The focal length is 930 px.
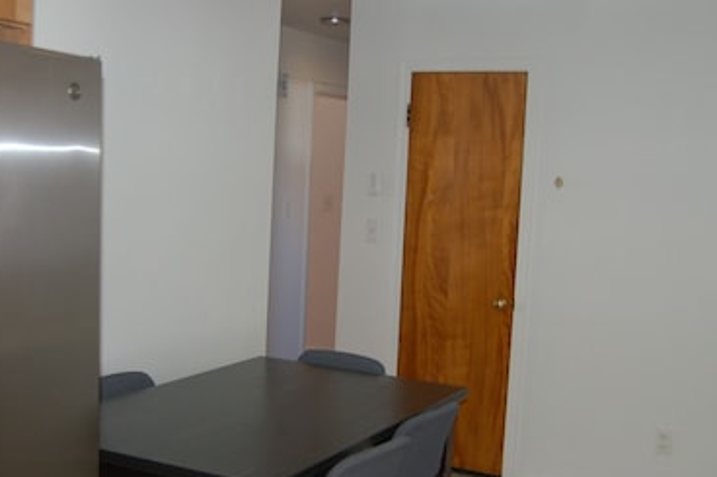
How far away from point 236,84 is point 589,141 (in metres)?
1.74

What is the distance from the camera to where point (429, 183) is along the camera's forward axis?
192 inches

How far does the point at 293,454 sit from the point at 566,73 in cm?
276

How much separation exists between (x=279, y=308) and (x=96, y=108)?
4.36m

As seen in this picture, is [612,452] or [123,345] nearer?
[123,345]

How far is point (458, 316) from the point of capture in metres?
4.86

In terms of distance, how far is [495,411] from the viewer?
4791mm

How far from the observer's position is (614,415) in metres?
4.54

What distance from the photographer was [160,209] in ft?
11.6

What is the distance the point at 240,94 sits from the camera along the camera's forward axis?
3.98 meters

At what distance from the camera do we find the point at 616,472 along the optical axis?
14.9 ft

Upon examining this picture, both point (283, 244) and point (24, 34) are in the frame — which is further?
point (283, 244)

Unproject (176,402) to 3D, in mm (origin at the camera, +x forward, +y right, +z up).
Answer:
(3022, -602, -540)

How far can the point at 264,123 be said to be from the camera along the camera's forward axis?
164 inches

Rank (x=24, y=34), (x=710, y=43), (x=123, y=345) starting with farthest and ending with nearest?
1. (x=710, y=43)
2. (x=123, y=345)
3. (x=24, y=34)

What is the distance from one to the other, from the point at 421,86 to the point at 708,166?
1.45 m

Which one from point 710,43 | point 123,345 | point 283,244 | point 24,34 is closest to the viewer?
point 24,34

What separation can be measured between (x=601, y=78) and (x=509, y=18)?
1.79 ft

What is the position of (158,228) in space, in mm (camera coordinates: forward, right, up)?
(3539, -770, 38)

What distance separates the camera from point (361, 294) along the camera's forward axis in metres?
5.04

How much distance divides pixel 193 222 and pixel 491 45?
187 centimetres

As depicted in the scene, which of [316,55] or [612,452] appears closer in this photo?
[612,452]

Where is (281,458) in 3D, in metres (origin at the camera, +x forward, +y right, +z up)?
(2.46, -0.21, -0.59)
